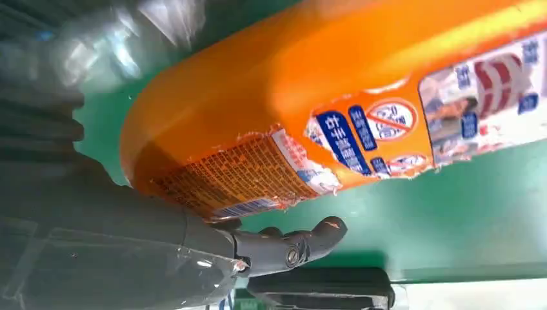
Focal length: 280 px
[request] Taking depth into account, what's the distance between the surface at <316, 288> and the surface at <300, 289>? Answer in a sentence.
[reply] The distance separating the surface at <316, 288> and the surface at <300, 289> is roughly 2.9 cm.
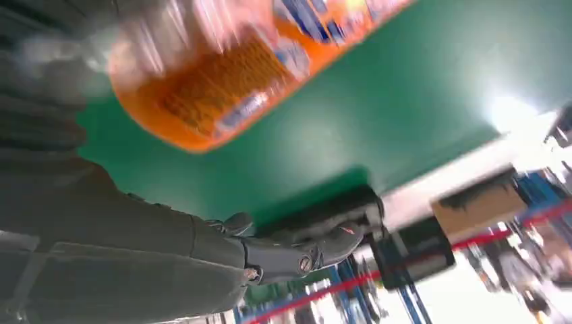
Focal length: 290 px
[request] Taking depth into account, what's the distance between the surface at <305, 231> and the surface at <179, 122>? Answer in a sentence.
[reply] The distance separating the surface at <305, 231> and the surface at <179, 122> is roughly 42.4 cm.
